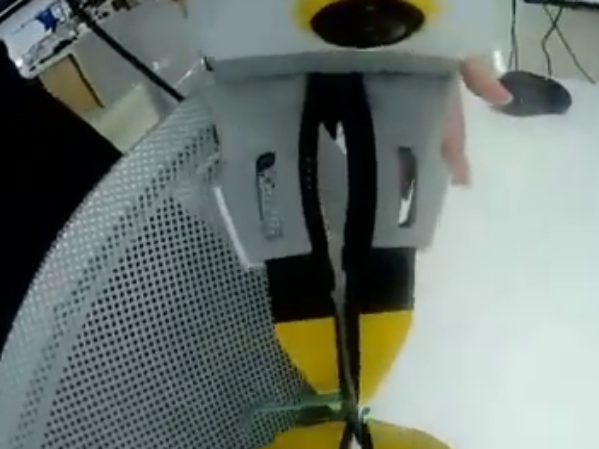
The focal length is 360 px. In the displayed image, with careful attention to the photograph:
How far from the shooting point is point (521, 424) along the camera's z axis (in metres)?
0.167

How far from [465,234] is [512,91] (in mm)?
198

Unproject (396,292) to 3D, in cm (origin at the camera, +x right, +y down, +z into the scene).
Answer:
(3.3, 2.3, 11.8)

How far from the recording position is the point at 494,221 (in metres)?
0.264

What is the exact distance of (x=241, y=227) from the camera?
0.379 feet

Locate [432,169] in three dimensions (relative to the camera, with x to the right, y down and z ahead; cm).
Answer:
(4.3, -1.8, 11.2)

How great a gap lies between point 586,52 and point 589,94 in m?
2.214

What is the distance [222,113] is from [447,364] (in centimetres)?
20.2

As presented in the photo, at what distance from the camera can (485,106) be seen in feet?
1.164

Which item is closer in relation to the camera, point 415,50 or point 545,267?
point 415,50

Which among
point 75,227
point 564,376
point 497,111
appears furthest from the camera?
point 497,111

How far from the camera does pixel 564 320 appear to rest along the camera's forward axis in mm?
196

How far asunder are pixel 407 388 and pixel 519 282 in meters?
0.114

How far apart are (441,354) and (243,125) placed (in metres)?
0.192

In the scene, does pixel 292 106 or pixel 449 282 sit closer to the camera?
pixel 292 106

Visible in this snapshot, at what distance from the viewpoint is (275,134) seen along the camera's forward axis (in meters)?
0.110

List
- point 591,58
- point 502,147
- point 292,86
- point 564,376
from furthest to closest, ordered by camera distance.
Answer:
point 591,58 → point 502,147 → point 564,376 → point 292,86

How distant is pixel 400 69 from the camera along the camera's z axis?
3.92 inches

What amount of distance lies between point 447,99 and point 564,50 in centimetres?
243.8

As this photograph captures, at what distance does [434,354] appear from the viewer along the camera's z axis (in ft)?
0.709

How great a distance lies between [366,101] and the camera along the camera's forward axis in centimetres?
10.7

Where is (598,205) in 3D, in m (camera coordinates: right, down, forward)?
(0.261, -0.023, 0.239)

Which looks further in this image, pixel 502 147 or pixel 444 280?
pixel 502 147
